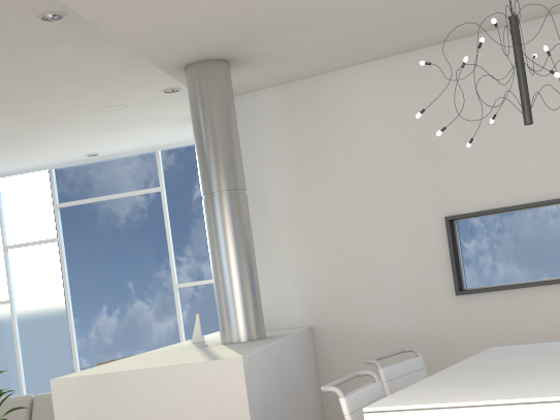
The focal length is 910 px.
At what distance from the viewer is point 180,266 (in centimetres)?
790

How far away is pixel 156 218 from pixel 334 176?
3259 mm

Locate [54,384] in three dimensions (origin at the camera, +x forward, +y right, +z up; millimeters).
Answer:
(3359, -848, -654)

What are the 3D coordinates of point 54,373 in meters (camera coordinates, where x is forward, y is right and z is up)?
(8.03, -2.03, -1.46)

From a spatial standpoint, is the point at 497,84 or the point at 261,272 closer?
the point at 497,84

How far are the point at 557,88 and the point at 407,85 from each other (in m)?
0.74

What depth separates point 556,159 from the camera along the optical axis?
14.8 feet

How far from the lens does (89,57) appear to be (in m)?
4.80

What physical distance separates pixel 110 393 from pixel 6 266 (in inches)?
204

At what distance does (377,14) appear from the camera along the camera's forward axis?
4.09 meters

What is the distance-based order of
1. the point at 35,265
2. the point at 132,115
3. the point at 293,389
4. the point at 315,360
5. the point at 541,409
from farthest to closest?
the point at 35,265 → the point at 132,115 → the point at 315,360 → the point at 293,389 → the point at 541,409

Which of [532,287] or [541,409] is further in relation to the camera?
[532,287]

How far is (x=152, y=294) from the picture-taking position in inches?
312

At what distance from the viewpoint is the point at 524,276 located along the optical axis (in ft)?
15.3

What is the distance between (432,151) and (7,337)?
16.1 feet

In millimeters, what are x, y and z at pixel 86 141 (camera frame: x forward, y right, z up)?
(7083, -1511, 530)

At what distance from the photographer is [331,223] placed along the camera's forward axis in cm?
503

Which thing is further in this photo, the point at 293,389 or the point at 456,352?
the point at 456,352

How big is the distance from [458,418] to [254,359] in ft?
4.22

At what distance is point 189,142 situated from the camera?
780 centimetres

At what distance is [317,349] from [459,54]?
68.2 inches

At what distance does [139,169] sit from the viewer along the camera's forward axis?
8.01 metres

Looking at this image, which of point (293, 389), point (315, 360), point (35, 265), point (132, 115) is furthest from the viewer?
point (35, 265)
